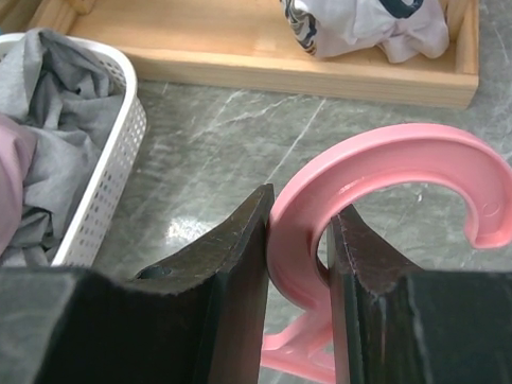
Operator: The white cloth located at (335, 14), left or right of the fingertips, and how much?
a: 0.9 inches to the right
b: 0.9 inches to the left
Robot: a
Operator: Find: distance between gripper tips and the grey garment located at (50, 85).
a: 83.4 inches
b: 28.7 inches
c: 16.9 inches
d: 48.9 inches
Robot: c
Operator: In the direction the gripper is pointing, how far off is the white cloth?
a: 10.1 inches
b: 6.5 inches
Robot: a
